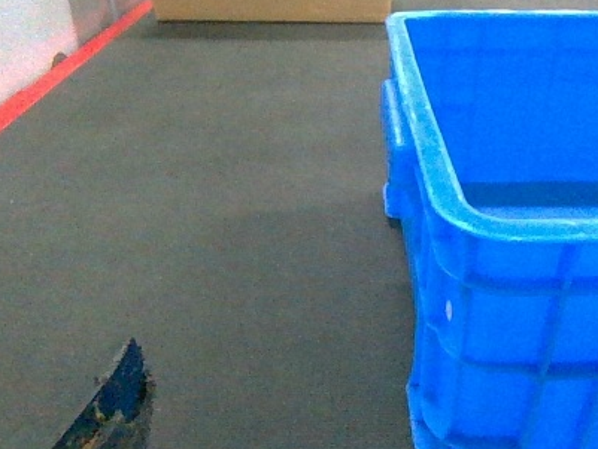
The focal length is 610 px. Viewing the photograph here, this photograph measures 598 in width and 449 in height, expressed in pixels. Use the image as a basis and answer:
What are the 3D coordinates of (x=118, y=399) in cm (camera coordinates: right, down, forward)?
(-2.7, 2.6, 9.3)

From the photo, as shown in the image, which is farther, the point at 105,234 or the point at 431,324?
the point at 105,234

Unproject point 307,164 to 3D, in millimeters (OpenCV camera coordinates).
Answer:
(10, -64, 645)

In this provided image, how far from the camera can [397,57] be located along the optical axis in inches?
15.45

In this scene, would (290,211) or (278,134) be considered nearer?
(290,211)

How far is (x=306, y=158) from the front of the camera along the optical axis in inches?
25.84

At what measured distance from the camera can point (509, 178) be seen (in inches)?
21.93

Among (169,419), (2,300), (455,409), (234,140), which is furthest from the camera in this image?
(234,140)

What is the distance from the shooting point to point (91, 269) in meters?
0.500

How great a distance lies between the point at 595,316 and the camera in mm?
240

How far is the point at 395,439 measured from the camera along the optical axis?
342 millimetres

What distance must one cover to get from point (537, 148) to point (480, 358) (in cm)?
33.4

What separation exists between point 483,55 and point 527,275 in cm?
31.5

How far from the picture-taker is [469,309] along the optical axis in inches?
9.72

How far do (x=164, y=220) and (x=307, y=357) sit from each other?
0.743ft

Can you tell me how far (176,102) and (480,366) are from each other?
0.655 meters

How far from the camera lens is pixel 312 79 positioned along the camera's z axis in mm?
879

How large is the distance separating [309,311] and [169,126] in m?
0.402

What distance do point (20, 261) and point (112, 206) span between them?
0.101 m

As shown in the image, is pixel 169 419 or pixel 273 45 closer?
pixel 169 419

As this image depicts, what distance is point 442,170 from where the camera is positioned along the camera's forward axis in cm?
25.9

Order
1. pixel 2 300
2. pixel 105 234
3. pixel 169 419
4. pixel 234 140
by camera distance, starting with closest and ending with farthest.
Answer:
pixel 169 419 < pixel 2 300 < pixel 105 234 < pixel 234 140

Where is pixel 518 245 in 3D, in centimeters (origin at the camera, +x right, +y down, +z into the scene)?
(8.3, 0.8, 22.3)
